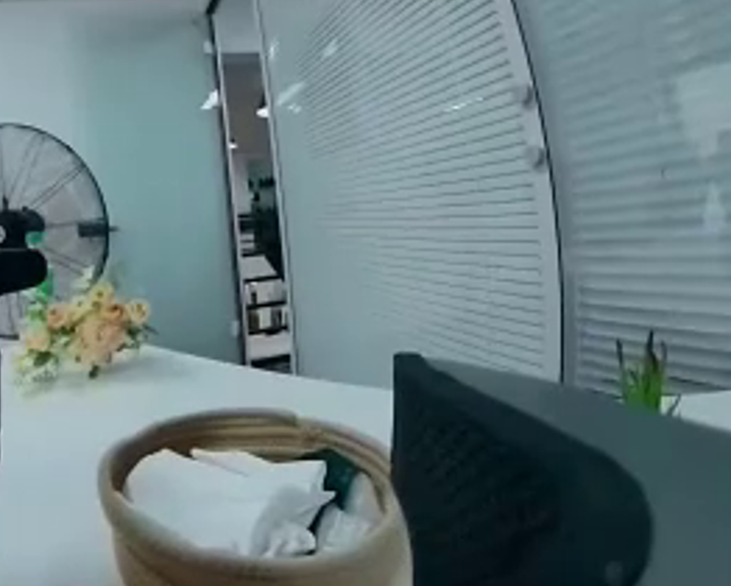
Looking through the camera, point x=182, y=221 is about 2.25 m away.
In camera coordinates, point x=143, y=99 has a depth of 2.00 m.
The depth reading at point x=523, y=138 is 0.69 m.
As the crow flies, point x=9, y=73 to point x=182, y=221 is 1.39 m.
